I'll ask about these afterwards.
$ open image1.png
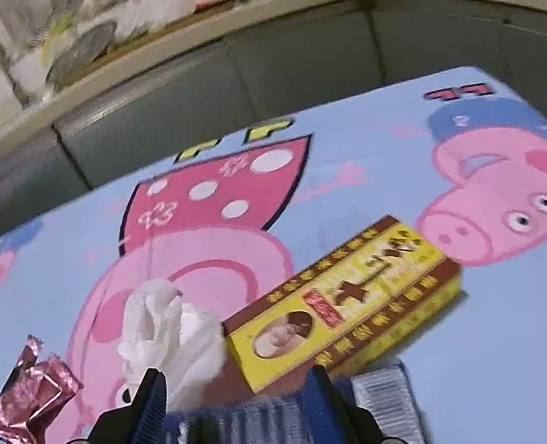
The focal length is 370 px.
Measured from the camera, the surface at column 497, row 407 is 13.6 centimetres away.
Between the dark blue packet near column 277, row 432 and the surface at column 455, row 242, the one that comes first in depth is the dark blue packet near column 277, row 432.
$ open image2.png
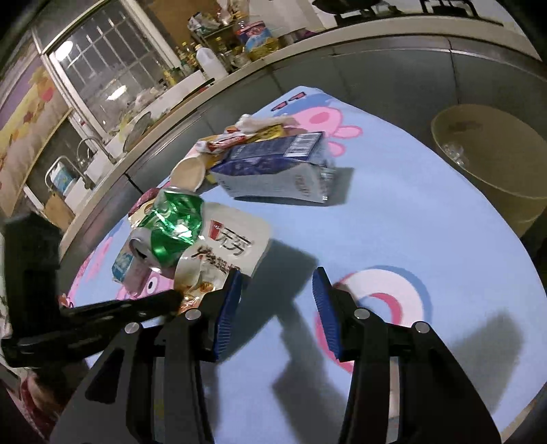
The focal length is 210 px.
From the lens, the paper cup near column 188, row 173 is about 27.2 centimetres away.
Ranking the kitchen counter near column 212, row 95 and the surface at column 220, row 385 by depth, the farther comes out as the kitchen counter near column 212, row 95.
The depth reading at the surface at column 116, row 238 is 44.1 centimetres.
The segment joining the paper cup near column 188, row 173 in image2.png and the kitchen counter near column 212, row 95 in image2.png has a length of 63.2 centimetres.
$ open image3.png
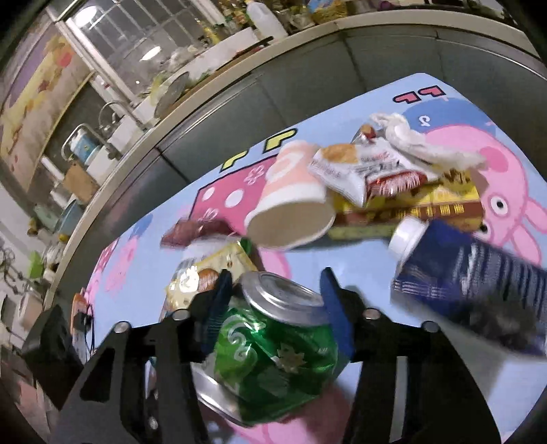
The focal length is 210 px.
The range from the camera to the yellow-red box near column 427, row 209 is 11.0 centimetres.
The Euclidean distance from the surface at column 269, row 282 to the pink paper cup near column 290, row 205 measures 5.1 centimetres.
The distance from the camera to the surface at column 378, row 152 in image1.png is 31.4 centimetres.
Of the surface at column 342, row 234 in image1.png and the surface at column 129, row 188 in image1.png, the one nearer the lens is the surface at column 342, row 234 in image1.png.
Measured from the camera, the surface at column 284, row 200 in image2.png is 20.1 centimetres away.
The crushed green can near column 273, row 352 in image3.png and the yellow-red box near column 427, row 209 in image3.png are 12.9 centimetres apart.
